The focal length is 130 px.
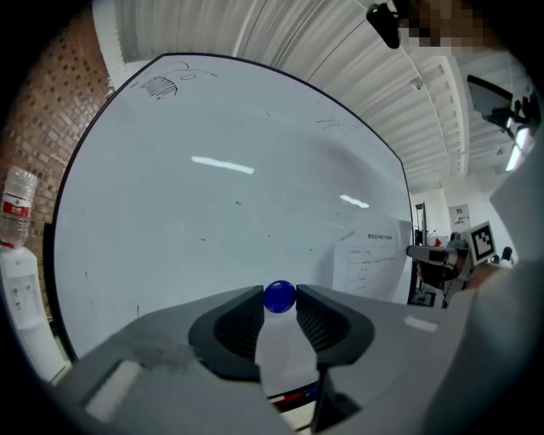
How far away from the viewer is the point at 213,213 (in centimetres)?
16.7

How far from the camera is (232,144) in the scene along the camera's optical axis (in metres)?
0.186

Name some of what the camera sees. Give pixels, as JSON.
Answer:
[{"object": "small blue round magnet", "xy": [279, 297]}, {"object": "paper", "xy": [368, 259]}]

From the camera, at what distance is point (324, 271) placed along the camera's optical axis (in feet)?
0.724

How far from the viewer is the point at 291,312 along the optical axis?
0.639 ft

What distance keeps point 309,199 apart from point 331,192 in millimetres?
61

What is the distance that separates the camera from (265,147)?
0.206 meters

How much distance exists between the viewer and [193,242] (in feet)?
0.503

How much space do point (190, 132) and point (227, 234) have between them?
0.177 meters

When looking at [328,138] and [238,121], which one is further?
[328,138]

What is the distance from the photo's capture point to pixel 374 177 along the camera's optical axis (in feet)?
1.061

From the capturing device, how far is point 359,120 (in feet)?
1.175

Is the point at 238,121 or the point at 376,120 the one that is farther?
the point at 376,120

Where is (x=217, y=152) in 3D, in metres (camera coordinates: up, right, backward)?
(0.104, -0.088, -0.176)

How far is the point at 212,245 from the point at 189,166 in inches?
4.67

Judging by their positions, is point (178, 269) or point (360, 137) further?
point (360, 137)

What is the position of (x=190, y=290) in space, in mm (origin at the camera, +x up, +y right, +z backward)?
(-97, -114, -144)

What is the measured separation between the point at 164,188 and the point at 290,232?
19.9 centimetres
